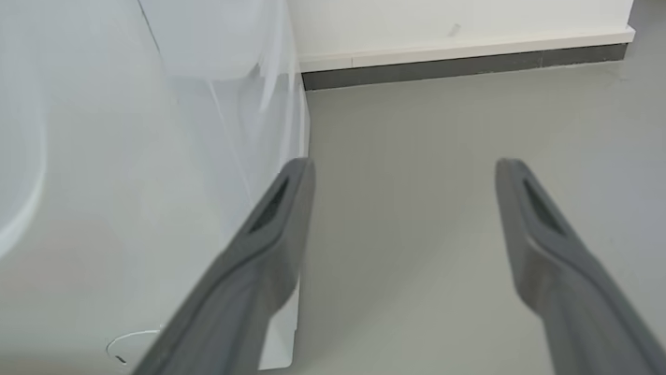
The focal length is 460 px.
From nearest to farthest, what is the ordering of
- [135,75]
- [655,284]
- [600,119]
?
[135,75], [655,284], [600,119]

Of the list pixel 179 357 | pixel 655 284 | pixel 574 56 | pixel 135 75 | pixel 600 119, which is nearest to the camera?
pixel 179 357

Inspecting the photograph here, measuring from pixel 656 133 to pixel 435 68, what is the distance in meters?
0.430

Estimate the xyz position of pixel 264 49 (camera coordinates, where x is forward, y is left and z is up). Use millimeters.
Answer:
(546, 80, 164)

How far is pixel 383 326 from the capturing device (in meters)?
0.585

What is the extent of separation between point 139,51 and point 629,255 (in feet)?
2.055

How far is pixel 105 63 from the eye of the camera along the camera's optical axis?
265mm

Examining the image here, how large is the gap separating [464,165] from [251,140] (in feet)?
1.413

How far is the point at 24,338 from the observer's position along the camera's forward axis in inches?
18.65

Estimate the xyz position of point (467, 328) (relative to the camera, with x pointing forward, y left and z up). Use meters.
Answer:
(0.563, -0.164, -0.172)

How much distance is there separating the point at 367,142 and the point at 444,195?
18.8 cm

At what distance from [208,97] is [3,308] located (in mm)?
274

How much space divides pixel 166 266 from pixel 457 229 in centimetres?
41.3

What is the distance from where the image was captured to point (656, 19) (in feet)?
3.243

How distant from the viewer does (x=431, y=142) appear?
804 millimetres

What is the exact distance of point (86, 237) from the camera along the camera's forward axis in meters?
0.370

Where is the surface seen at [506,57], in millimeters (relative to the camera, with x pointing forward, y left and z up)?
(892, -355, 267)

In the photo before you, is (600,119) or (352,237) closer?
(352,237)

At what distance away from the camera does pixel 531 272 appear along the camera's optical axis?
86 millimetres

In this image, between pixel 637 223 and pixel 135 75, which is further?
pixel 637 223

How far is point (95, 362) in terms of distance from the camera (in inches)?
20.12

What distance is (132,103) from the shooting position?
28.4 cm

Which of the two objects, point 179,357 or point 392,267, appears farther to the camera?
point 392,267
